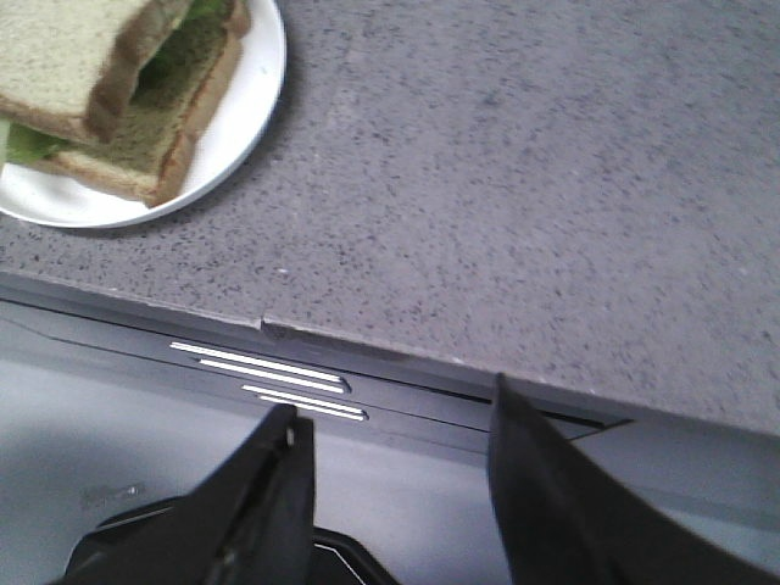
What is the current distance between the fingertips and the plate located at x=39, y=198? 27.3cm.
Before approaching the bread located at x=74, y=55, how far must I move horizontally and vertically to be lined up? Left: 13.5cm and up: 6.9cm.
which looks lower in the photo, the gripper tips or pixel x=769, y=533 Pixel x=769, y=533.
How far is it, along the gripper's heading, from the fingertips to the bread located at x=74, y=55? 17.3cm.
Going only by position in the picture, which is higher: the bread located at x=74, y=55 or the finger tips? The bread located at x=74, y=55.
